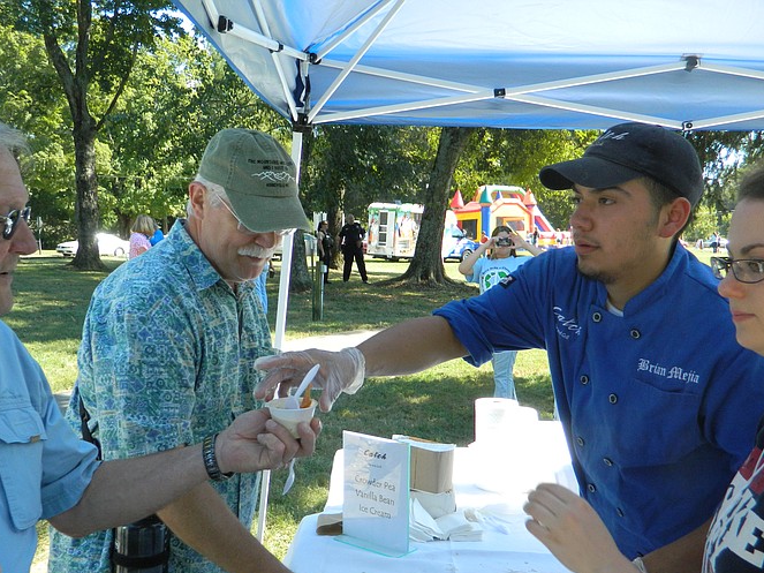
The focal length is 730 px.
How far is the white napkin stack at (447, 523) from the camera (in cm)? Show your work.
Edges: (409, 526), (483, 531)
Real size ≈ 25.6 cm
Apparent size = √((483 − 409)² + (531 − 526)²) = 74 px
Depth = focal length × real size ÷ apparent size = 730 × 25.6 ÷ 74 = 252.5 cm
